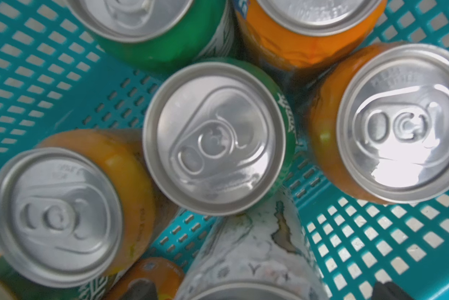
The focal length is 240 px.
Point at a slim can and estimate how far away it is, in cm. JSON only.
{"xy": [220, 129], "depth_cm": 8.4}
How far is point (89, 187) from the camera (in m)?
0.090
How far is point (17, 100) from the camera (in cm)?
16.6
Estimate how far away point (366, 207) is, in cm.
16.9
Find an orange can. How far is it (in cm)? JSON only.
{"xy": [396, 122], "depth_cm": 8.4}
